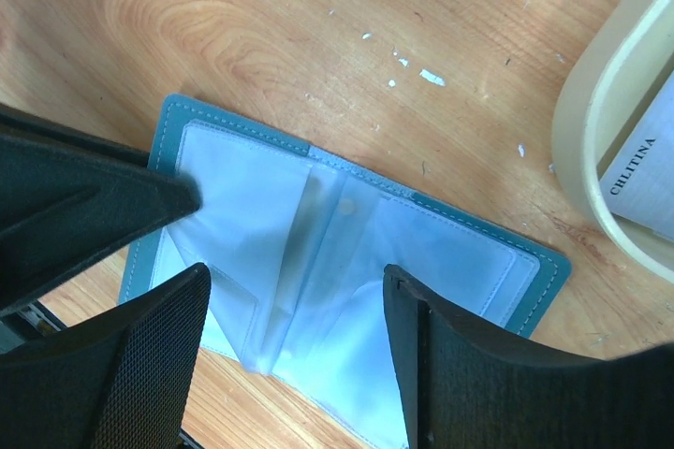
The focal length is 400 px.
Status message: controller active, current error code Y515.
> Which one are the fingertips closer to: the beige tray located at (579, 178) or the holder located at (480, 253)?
the holder
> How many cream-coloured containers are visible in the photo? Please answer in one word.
One
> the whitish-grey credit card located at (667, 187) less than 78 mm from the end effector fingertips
no
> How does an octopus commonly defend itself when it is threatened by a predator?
An octopus commonly releases a cloud of ink to confuse the predator while it escapes.
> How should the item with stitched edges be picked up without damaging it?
It should be gripped gently by its stitched border so that the thin plastic flaps are not pulled or torn.
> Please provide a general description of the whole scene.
An open blue item with stitched edges and clear plastic flaps lies on a wood-grained surface, with black gripper parts extending over it. At the right edge is part of a cream-coloured container with a pale printed item inside, and small white flecks are scattered on the surface.
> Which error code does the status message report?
Error code Y515
